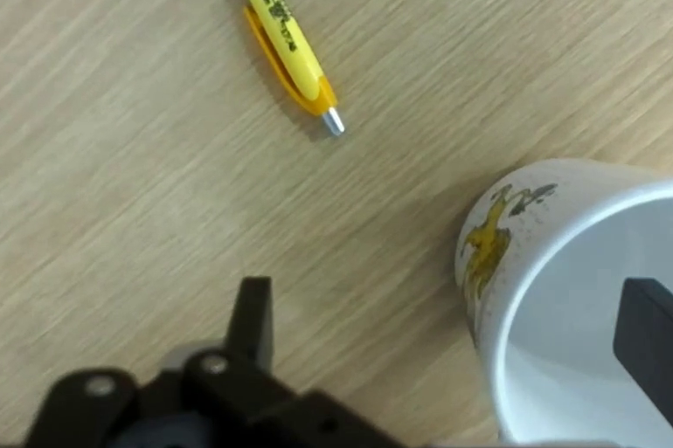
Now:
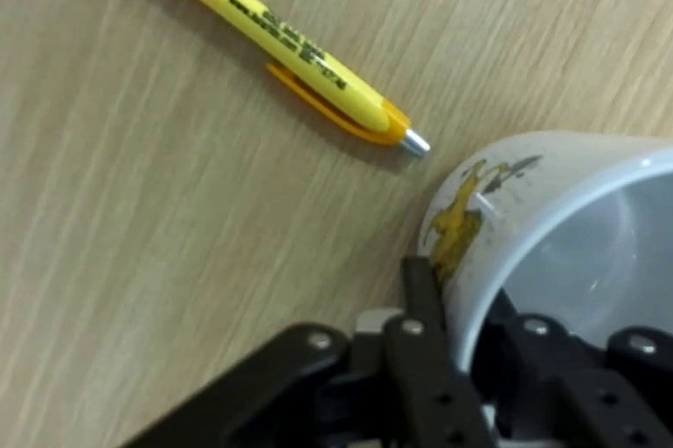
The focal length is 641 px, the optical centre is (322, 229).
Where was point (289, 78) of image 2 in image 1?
[256, 25]
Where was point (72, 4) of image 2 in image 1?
out of view
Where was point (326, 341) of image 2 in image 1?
on the gripper
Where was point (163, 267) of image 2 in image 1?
[95, 129]
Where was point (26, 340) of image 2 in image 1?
out of view
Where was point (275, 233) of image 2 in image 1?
[195, 145]
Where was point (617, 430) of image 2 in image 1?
on the gripper
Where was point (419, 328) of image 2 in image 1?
on the gripper
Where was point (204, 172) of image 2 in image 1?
[159, 69]
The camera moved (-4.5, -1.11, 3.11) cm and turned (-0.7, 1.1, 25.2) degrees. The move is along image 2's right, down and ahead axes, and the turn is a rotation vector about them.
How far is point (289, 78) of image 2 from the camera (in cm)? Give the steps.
Match in image 1: (256, 25)
Lens distortion: small
Corrected for the turn = (256, 25) rotated by (0.7, -1.1, -25.2) degrees = (161, 66)
Disparity in x = 161 − 289 = -128 px
Pixels from centre = 161 − 322 = -161 px
Depth = (focal length × move right − pixels from centre × move ahead) / disparity = (641 × (-4.5) − (-161) × 3.11) / (-128) = (-2884.5 − (-500.71)) / (-128) = -2383.79 / (-128) = 18.6 cm
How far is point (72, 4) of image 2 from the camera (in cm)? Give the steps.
Match in image 1: out of view, so can't triangulate
Depth by eye ≈ 17.6 cm
